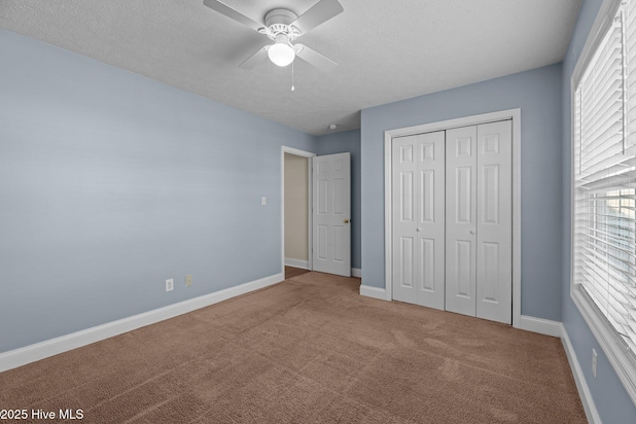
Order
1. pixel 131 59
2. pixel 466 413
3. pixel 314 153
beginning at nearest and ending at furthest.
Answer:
pixel 466 413
pixel 131 59
pixel 314 153

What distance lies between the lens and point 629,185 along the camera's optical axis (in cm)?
114

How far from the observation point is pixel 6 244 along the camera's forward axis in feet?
7.03

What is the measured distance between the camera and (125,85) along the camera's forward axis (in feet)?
9.19

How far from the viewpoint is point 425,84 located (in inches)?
122

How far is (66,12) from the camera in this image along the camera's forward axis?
197 cm

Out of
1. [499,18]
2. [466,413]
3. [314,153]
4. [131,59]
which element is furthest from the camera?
[314,153]

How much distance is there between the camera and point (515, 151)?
2.83 m

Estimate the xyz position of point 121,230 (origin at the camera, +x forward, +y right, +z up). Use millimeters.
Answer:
(2762, -1867, -173)

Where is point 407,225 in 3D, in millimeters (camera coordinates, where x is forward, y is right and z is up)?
(3568, 1102, -174)

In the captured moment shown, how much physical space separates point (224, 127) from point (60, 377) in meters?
2.88

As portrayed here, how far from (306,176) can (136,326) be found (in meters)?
3.65

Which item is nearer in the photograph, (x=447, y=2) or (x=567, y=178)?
(x=447, y=2)

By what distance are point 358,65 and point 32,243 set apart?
307 cm

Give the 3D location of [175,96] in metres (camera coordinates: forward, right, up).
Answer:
(3.21, -1.57, 1.28)

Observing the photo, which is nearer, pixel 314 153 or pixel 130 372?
pixel 130 372

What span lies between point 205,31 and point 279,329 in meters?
2.61

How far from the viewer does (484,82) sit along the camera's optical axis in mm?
3010

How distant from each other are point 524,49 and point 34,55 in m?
3.93

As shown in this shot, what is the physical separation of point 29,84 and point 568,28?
408cm

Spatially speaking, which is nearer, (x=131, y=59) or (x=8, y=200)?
(x=8, y=200)

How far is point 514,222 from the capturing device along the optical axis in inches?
112

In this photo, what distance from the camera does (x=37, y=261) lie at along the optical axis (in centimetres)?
227
